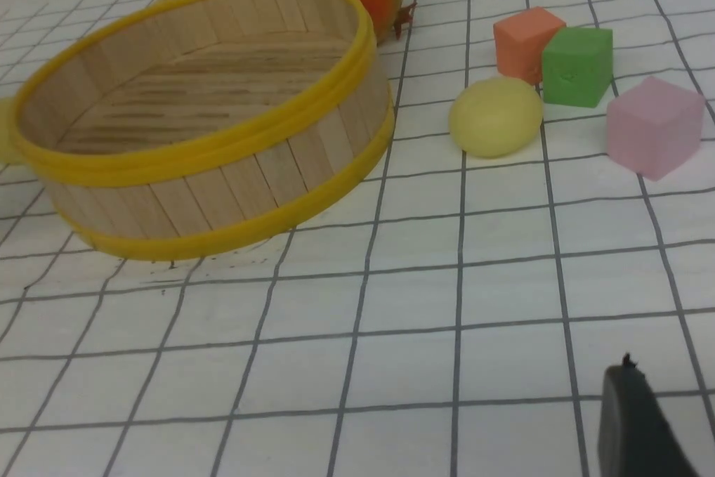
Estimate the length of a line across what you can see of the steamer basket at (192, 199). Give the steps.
True size ~ 21.9 cm
Edge pixels: (9, 134), (395, 118)
Apparent size = sqrt((395 - 9)**2 + (134 - 118)**2) = 386 px
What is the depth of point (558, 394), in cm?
25.8
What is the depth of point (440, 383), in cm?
27.3
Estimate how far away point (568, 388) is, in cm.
25.9
